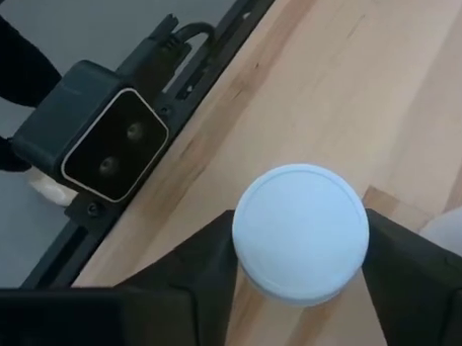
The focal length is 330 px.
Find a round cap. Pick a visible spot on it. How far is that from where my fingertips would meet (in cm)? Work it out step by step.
Where the fingertips would meet: at (301, 221), depth ≈ 10.9 cm
Round cap: at (301, 235), depth ≈ 8.3 cm
Forward = object depth - fingertip depth = 8.3 - 10.9 = -2.6 cm
Right of the fingertips ≈ -0.3 cm
Down from the fingertips ≈ -0.1 cm
Straight-line distance = √(forward² + right² + down²) = √((-2.6)² + (-0.3)² + (-0.1)²) = 2.6 cm
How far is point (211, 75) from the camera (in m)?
0.18
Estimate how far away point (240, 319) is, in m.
0.14
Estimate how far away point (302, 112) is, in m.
0.17
